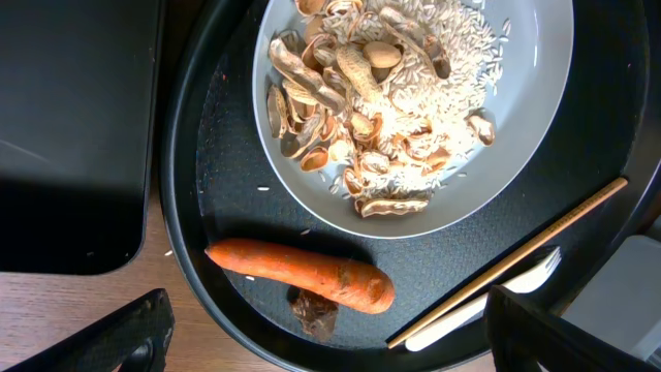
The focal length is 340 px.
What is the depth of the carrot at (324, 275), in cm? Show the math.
Actual size ≈ 12.4 cm
Edges: (217, 241), (393, 297)
Apparent size = √((393 − 217)² + (297 − 241)²) = 185 px
Depth = focal length × actual size / apparent size = 340 × 12.4 / 185 = 22.8 cm
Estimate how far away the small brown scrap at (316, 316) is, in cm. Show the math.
Actual size ≈ 3.5 cm
Edges: (290, 303), (334, 325)
Apparent size = √((334 − 290)² + (325 − 303)²) = 49 px
Depth = focal length × actual size / apparent size = 340 × 3.5 / 49 = 24.3 cm
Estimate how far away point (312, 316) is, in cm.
23.3
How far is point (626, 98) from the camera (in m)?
0.25
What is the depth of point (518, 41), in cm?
20.0
